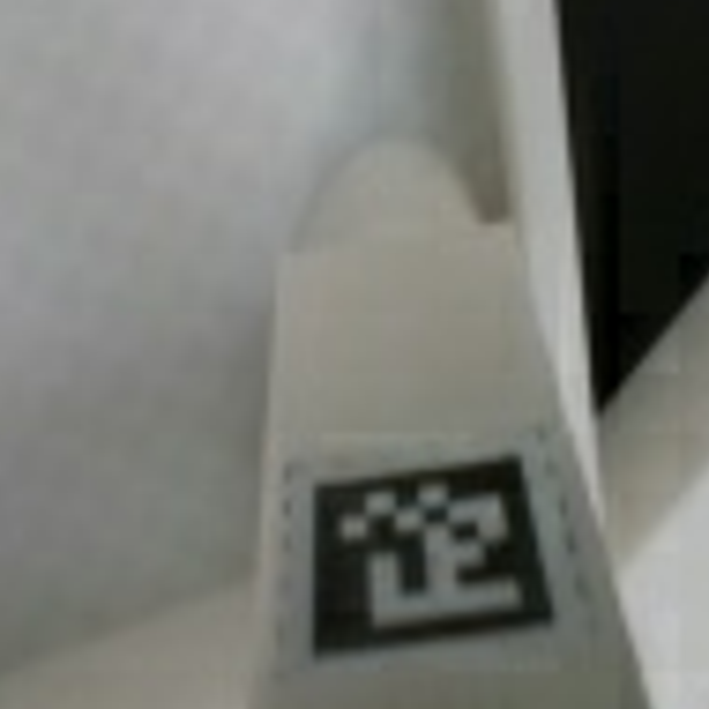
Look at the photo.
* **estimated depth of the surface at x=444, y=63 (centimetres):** 14
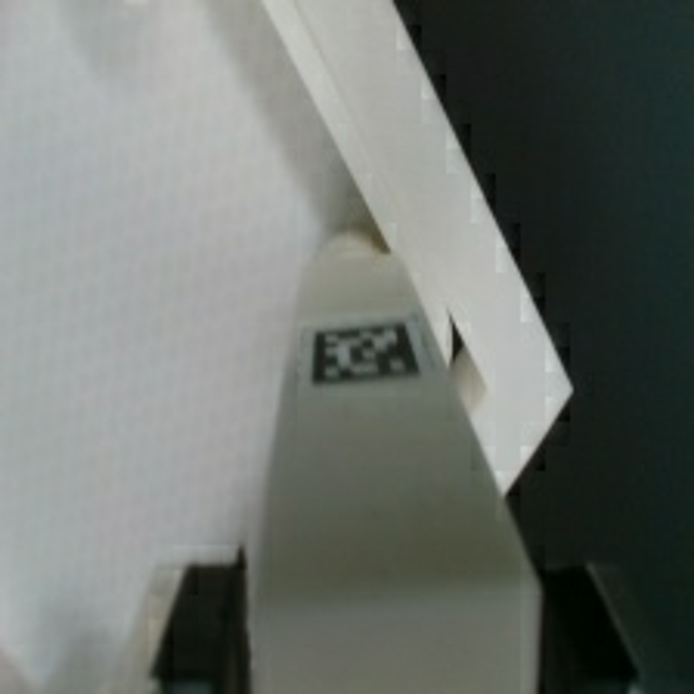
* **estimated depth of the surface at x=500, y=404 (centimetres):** 16
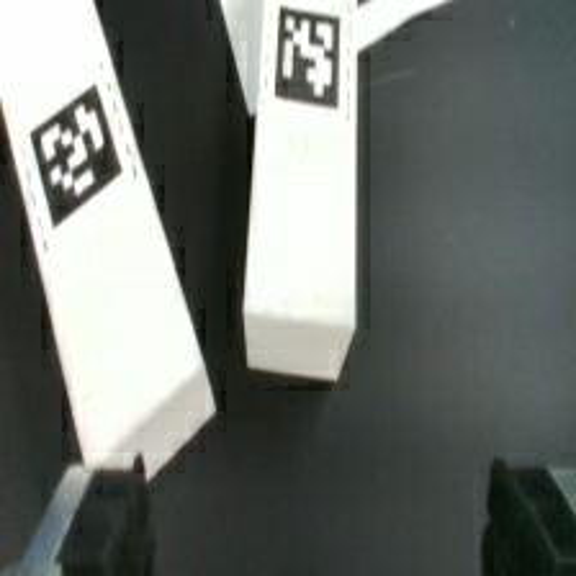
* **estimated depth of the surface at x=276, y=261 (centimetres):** 11
